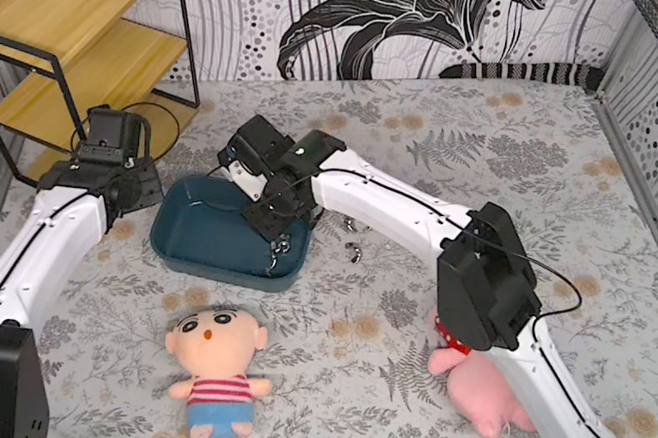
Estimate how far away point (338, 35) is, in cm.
119.5
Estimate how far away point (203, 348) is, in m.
0.804
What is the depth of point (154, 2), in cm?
113.0
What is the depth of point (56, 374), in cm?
87.3
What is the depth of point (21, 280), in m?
0.494
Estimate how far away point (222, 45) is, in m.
1.211
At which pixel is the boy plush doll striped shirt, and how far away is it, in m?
(216, 346), 0.816 m
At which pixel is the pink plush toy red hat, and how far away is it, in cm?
(480, 386), 78.1 cm
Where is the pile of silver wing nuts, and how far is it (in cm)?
(279, 247), 98.7 cm
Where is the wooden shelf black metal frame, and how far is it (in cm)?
(71, 29), 82.7 cm
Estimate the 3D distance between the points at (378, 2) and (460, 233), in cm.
63.1
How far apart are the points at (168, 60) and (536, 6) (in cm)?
68.6
